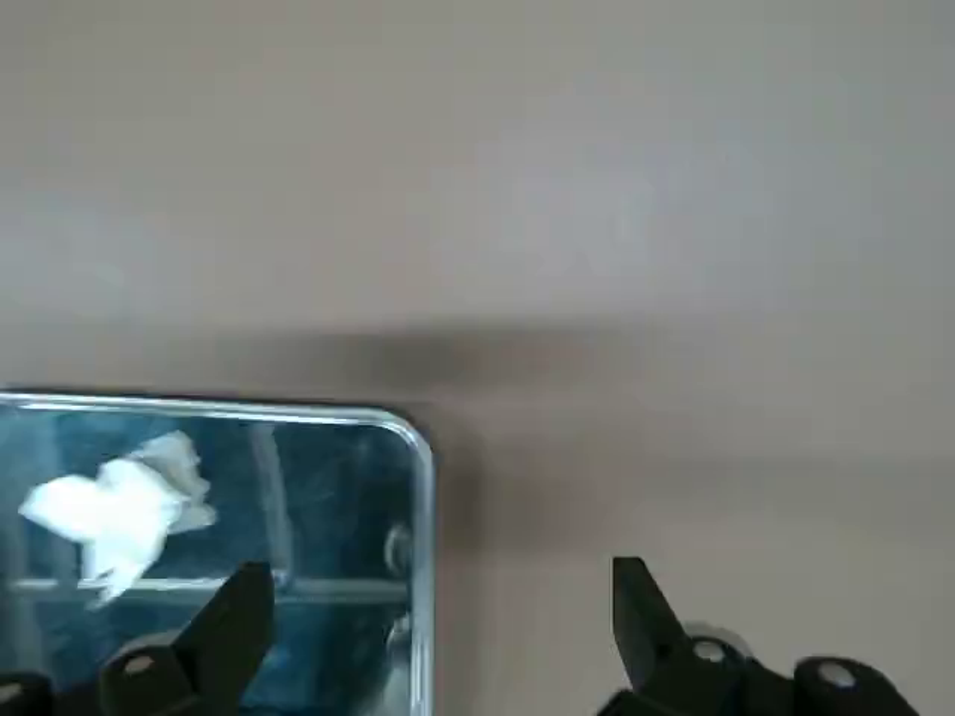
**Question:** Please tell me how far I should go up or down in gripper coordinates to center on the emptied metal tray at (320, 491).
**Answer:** down: 0.023 m

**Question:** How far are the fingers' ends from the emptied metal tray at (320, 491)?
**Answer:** 0.142 m

